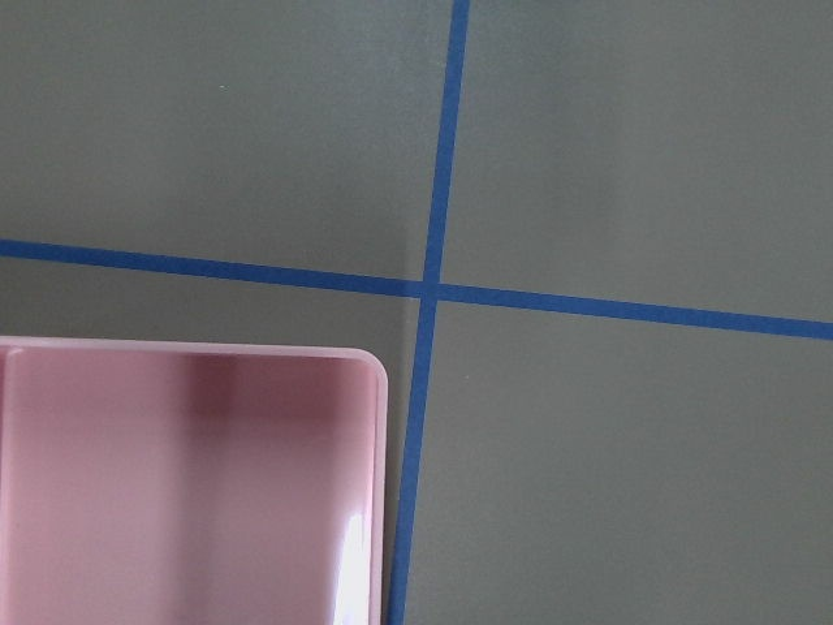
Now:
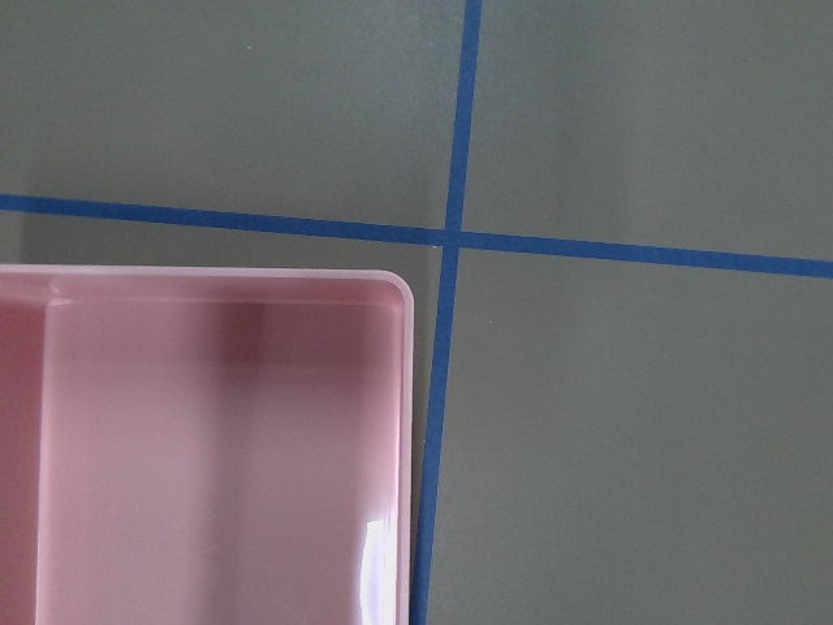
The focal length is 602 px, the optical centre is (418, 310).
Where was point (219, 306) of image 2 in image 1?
[188, 357]
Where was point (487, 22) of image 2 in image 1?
[470, 68]
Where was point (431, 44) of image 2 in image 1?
[412, 89]
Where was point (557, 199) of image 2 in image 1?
[538, 253]
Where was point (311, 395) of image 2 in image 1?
[283, 449]
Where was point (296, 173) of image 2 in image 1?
[269, 220]
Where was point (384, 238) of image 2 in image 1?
[360, 289]
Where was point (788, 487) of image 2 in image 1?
[760, 546]
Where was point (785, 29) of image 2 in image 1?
[771, 83]
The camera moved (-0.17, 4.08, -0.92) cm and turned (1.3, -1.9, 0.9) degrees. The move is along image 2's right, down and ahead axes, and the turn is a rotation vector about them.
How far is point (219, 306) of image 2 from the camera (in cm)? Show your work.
Match in image 1: (188, 357)
Lens distortion: small
With the camera's turn undone = (188, 357) rotated by (-1.3, 1.9, -0.9) degrees = (211, 374)
Shift in y = 374 − 306 = 68 px
Pixels from centre = 374 − 310 = 64 px
Depth = (focal length × move down − pixels from centre × move ahead) ÷ shift = (602 × 4.08 − 64 × (-0.92)) ÷ 68 = (2456.16 − (-58.88)) ÷ 68 = 2515.04 ÷ 68 = 37.0 cm
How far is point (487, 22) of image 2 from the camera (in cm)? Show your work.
Match in image 1: (470, 68)
Lens distortion: small
With the camera's turn undone = (470, 68) rotated by (-1.3, 1.9, -0.9) degrees = (486, 82)
Shift in y = 82 − 22 = 60 px
Pixels from centre = 82 − 310 = -228 px
Depth = (focal length × move down − pixels from centre × move ahead) ÷ shift = (602 × 4.08 − (-228) × (-0.92)) ÷ 60 = (2456.16 − 209.76) ÷ 60 = 2246.4 ÷ 60 = 37.4 cm
